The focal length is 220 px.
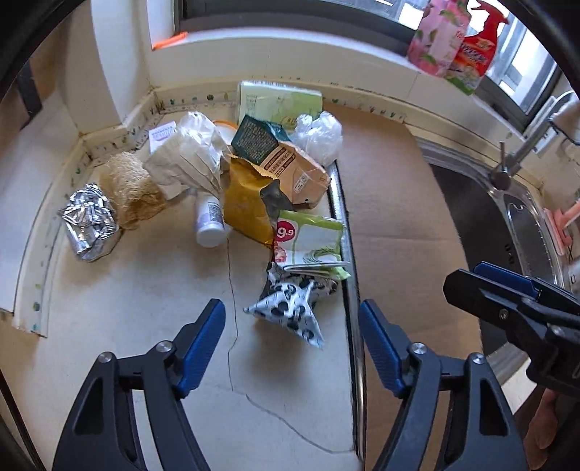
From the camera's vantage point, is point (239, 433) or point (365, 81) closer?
point (239, 433)

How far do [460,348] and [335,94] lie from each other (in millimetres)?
391

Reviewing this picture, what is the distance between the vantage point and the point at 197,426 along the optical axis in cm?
12.2

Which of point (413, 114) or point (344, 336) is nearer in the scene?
point (344, 336)

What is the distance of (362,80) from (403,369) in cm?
39.1

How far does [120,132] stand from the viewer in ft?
0.677

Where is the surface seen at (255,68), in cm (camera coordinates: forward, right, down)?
(25.8, -5.0, -26.7)

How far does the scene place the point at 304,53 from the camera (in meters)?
0.239

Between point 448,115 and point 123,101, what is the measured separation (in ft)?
1.883

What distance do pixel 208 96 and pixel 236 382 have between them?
1.230ft

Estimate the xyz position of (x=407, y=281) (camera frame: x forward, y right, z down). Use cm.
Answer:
(18.9, 11.3, 3.4)

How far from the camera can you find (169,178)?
16.4 cm

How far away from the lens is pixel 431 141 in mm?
334

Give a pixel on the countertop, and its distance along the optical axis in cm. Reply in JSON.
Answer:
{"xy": [152, 290], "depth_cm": 16.7}

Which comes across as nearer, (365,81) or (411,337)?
(411,337)

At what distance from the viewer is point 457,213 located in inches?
16.12

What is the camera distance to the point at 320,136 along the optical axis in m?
0.203

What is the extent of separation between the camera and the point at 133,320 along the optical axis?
152mm
